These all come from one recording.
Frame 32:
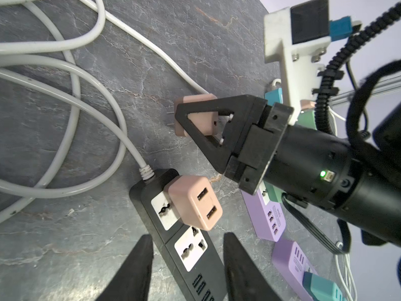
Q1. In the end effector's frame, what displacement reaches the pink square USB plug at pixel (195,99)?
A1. It needs 1.3 centimeters right, 4.9 centimeters up and 12.0 centimeters forward.

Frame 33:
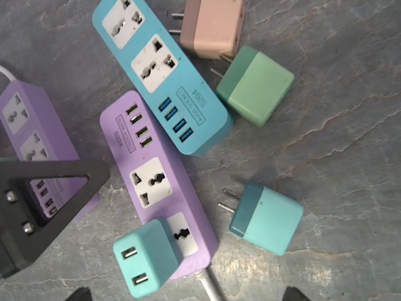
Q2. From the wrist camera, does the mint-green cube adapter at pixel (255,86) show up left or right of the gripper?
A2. From what I can see, right.

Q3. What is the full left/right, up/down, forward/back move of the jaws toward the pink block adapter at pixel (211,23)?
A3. Shift 2.3 centimeters right, 11.1 centimeters up and 14.2 centimeters forward.

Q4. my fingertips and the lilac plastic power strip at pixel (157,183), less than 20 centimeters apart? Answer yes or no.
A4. Yes.

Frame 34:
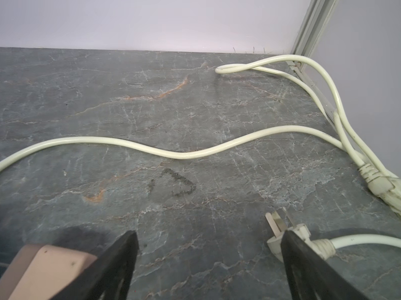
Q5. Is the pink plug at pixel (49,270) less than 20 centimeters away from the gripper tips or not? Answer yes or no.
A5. Yes.

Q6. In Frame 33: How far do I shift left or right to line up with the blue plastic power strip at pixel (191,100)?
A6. Estimate: 0.7 centimeters right.

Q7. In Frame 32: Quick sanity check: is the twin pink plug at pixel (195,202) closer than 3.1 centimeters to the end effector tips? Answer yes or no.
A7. No.

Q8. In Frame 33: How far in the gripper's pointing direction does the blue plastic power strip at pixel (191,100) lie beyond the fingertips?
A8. Around 12.1 centimeters forward.

